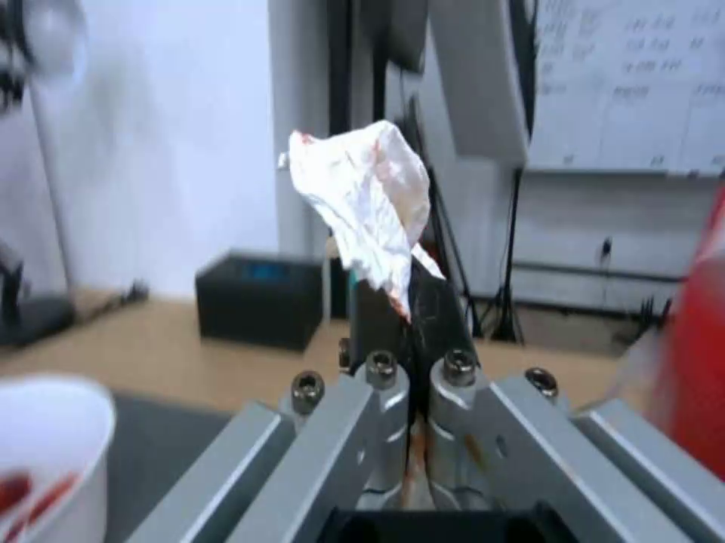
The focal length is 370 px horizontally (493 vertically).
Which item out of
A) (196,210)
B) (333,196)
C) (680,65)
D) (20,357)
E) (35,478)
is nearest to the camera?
(333,196)

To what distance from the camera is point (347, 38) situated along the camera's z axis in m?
0.717

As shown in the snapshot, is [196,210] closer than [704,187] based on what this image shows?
Yes

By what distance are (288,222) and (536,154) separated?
2.278 metres

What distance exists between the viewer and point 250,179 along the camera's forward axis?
28.49 inches

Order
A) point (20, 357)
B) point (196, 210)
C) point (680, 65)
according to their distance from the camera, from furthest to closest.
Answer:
point (680, 65) → point (196, 210) → point (20, 357)

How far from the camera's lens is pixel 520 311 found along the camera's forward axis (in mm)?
2883

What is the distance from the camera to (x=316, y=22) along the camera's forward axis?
2.639ft

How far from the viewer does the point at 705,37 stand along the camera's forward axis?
224.6cm

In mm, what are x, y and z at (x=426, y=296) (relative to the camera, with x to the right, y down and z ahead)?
(20, 6, 118)

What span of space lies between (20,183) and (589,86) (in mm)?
2865

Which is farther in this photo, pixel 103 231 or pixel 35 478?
pixel 103 231

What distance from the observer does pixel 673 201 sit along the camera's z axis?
2613mm

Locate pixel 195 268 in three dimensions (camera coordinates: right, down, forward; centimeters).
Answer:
(-36.7, -0.6, 80.0)

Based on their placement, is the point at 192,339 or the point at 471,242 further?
the point at 471,242

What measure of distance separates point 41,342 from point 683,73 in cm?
325.3

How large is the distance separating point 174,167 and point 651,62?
2.845 metres

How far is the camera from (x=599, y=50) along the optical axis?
2346mm

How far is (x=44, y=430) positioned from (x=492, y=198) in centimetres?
280.7

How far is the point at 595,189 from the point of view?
2.688 metres

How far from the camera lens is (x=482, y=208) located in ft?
9.290

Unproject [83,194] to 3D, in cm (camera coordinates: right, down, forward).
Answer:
(-62.5, -13.2, 81.5)

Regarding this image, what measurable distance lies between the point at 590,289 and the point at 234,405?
303.2 centimetres
